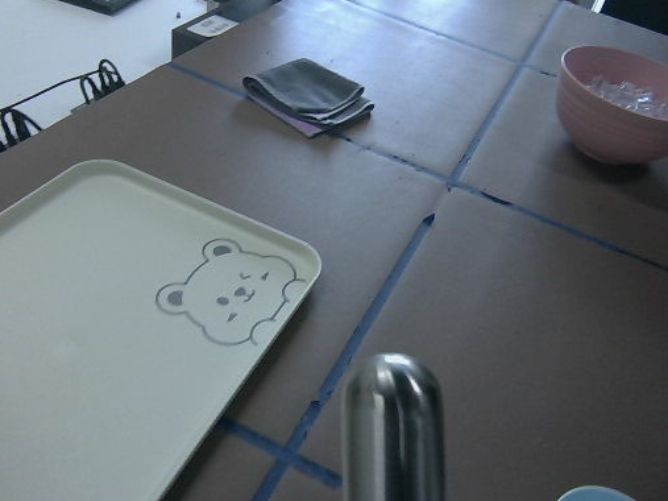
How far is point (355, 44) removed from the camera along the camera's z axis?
0.959 meters

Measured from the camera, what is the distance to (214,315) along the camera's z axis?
504 millimetres

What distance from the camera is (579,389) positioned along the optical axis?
0.505 meters

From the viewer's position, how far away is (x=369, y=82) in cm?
86.8

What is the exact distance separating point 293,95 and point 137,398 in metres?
0.460

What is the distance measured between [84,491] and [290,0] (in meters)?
0.879

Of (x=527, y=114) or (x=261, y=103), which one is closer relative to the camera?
(x=261, y=103)

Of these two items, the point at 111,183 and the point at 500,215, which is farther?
the point at 500,215

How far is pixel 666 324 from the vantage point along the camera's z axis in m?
0.582

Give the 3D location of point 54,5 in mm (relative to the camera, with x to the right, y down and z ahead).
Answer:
(-496, -434, 1112)

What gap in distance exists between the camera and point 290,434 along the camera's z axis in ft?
1.424

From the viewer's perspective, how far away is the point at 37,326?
0.470 metres

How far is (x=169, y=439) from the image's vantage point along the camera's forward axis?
0.415 meters

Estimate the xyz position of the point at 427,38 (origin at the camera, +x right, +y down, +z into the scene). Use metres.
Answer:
(0.155, -0.351, 1.020)

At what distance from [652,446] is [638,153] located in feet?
1.319

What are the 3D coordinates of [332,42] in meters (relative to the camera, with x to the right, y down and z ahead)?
(-0.002, -0.318, 0.947)

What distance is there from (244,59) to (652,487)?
0.703 m

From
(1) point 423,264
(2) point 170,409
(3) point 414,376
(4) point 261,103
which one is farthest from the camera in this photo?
(4) point 261,103

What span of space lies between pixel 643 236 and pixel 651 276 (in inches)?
2.75

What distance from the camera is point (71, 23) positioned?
107.6 centimetres

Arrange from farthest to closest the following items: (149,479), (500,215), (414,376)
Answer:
(500,215) > (149,479) > (414,376)

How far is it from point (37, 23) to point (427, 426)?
1136mm

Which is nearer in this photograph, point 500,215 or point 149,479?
point 149,479
